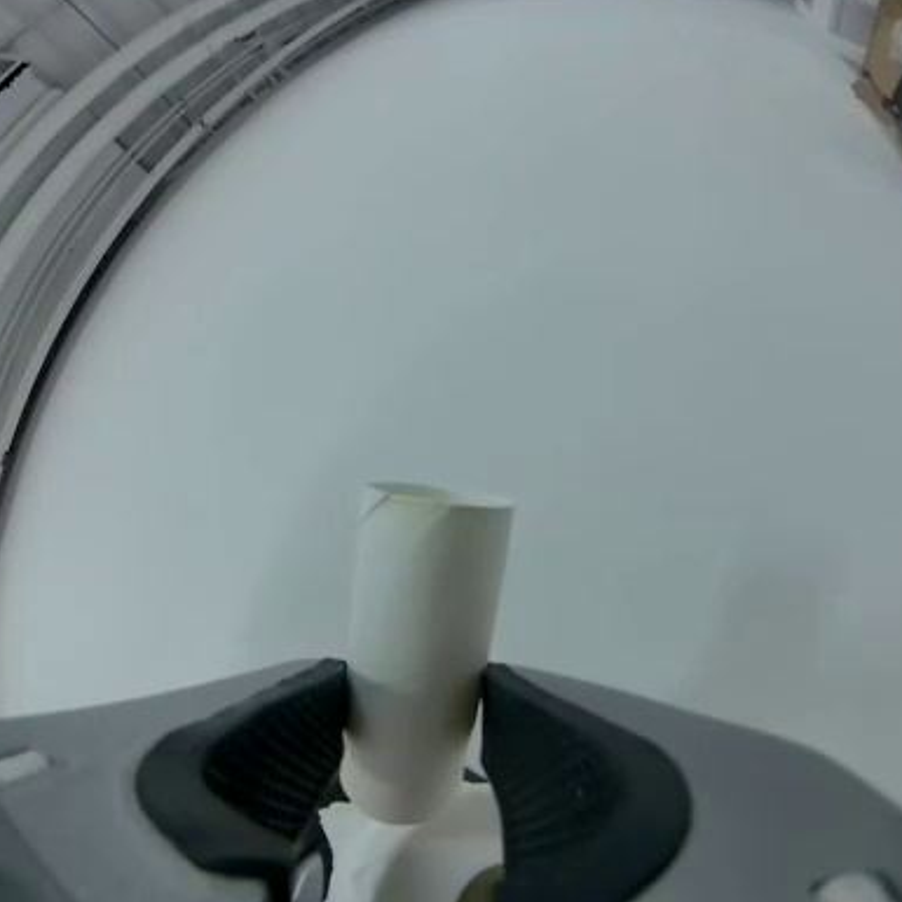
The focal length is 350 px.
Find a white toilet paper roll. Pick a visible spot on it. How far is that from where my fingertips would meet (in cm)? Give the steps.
Where the fingertips would meet: at (393, 653), depth ≈ 10.7 cm
White toilet paper roll: at (429, 549), depth ≈ 9.0 cm
Ahead = object depth − fingertip depth = 9.0 − 10.7 = -1.7 cm
Right of the fingertips ≈ 1.1 cm
Down from the fingertips ≈ -3.7 cm
Distance = √(ahead² + right² + down²) = √((-1.7)² + 1.1² + (-3.7)²) = 4.2 cm
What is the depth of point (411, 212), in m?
0.378
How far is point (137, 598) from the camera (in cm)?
39.1
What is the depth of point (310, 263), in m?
0.420
